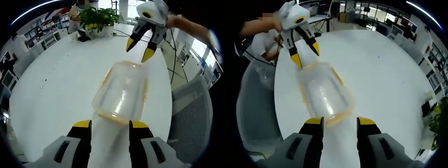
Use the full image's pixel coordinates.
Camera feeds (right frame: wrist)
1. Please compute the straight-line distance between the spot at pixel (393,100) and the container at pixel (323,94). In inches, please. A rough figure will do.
roughly 11 in
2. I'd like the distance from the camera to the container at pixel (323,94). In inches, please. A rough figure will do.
Estimated at 10 in.
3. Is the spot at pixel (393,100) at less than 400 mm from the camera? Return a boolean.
true
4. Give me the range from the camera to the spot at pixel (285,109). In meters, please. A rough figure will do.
0.21 m or so.
